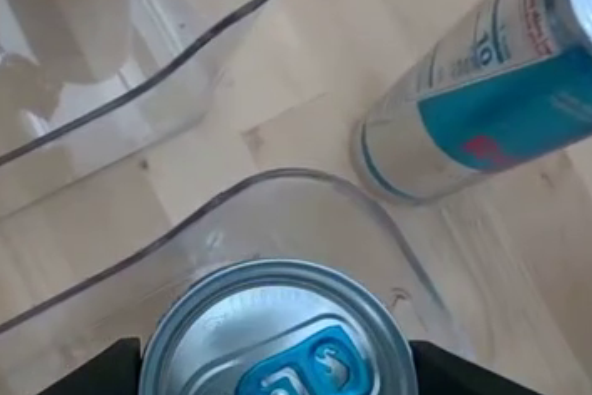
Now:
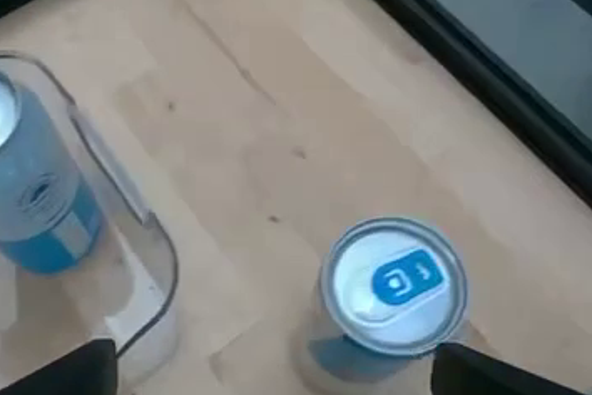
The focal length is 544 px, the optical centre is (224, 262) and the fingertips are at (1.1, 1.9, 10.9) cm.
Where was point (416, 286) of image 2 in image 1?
out of view
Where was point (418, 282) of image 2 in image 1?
out of view
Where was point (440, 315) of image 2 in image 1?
out of view
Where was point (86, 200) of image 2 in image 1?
out of view
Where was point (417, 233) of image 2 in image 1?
out of view
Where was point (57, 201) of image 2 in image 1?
out of view
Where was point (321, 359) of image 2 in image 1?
[435, 126]
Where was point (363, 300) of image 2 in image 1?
out of view
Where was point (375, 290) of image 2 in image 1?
out of view
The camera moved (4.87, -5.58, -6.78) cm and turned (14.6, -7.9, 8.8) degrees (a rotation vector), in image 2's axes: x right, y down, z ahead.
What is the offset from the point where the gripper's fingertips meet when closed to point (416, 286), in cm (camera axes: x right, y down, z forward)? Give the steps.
In image 1: out of view, so can't triangulate
Estimated depth ≈ 19.1 cm
Right of the camera = (x - centre x) × depth / focal length = (416 - 224) × 19.1 / 544 = 6.7 cm
Down from the camera = (y - centre y) × depth / focal length = (286 - 262) × 19.1 / 544 = 0.8 cm
From the fingertips = (right, down, depth) - fingertips = (6.7, 0.8, 19.1) - (1.1, 1.9, 10.9) = (5.6, -1.1, 8.2) cm
Between the fingers? no
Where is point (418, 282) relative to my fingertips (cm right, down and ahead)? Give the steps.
In image 1: out of view, so can't triangulate
Estimated depth ≈ 19.1 cm
Right of the camera = (x - centre x) × depth / focal length = (418 - 224) × 19.1 / 544 = 6.8 cm
Down from the camera = (y - centre y) × depth / focal length = (282 - 262) × 19.1 / 544 = 0.7 cm
From the fingertips = (right, down, depth) - fingertips = (6.8, 0.7, 19.1) - (1.1, 1.9, 10.9) = (5.7, -1.2, 8.2) cm
Between the fingers? no
